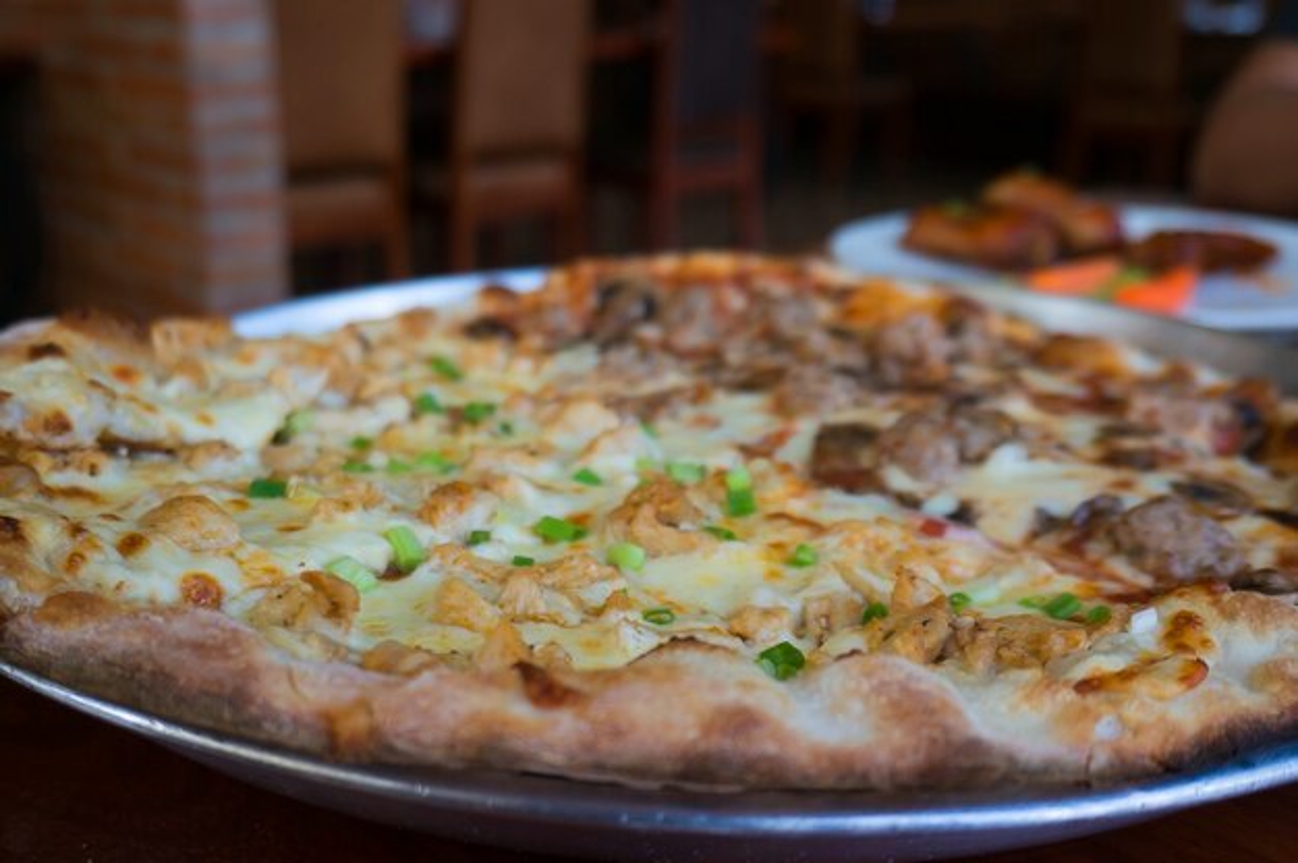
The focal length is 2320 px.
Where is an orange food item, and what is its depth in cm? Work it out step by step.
Position in the image: (1075, 276)
Endpoints: (1027, 283), (1120, 268)
Size in the image = sqrt((1120 - 1027)^2 + (283 - 268)^2) = 94 px
Physical size: about 4.5 cm
Depth = focal length * physical size / size in the image = 2320 * 4.5 / 94 = 111.1 cm
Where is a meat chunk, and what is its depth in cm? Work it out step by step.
Position in the image: (983, 235)
Endpoints: (907, 227), (1058, 243)
Size in the image = sqrt((1058 - 907)^2 + (243 - 227)^2) = 152 px
Physical size: about 7.5 cm
Depth = focal length * physical size / size in the image = 2320 * 7.5 / 152 = 114.5 cm
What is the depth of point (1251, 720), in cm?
68.6
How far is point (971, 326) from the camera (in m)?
0.984
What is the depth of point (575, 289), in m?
1.019
